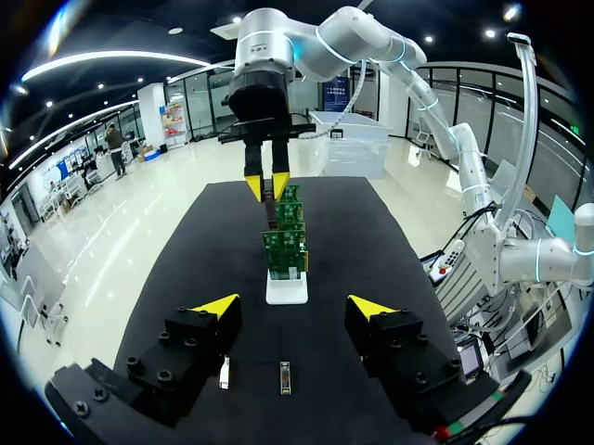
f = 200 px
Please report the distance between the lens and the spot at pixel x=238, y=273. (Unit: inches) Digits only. 16
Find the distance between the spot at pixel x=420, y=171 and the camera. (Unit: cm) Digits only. 294
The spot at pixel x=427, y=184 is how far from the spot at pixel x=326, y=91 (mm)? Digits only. 3325
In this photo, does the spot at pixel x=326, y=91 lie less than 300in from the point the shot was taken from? Yes.
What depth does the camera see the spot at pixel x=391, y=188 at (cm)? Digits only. 236
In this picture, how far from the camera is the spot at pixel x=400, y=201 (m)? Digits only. 2.11
